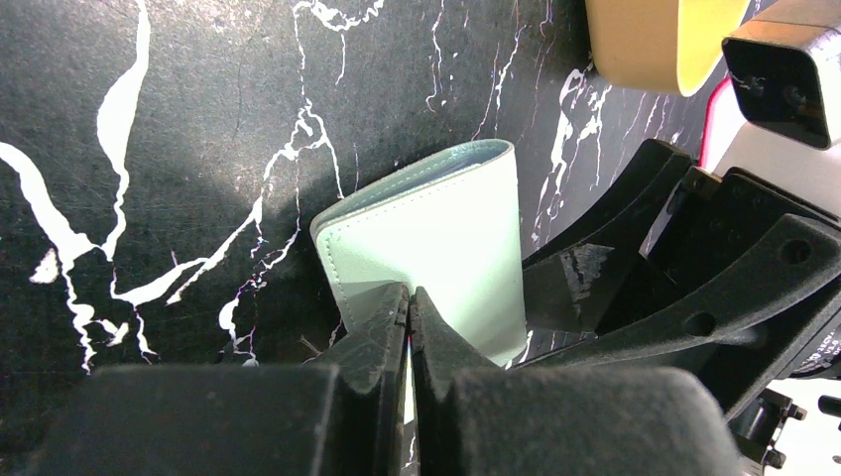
How far apart are the fingertips and the card holder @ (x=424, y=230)? Answer: 2.4 centimeters
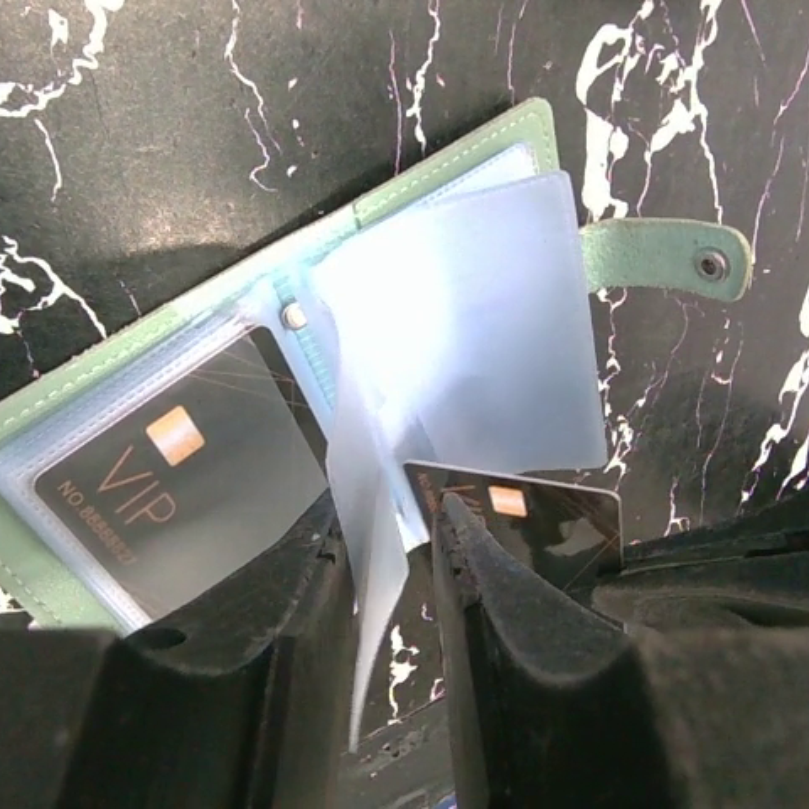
How far apart are the fingertips and the dark card @ (x=191, y=481)? Answer: 4.6 centimeters
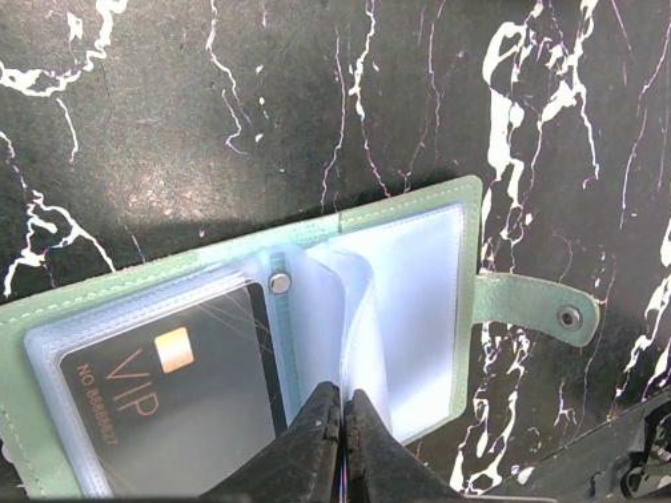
How far apart are the fingertips and the dark credit card? Answer: 5.0 centimeters
